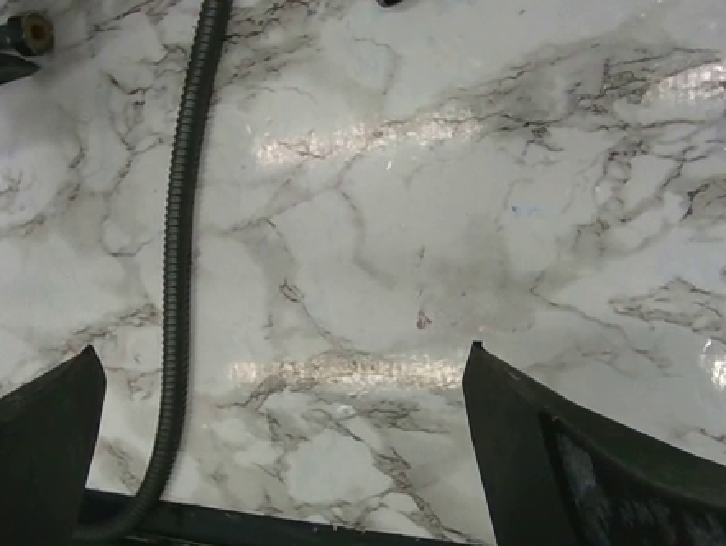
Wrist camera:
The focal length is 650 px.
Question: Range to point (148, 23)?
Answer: 13.1 inches

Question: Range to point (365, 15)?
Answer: 11.5 inches

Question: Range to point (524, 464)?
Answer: 4.4 inches

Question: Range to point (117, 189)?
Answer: 13.9 inches

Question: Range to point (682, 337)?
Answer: 10.5 inches

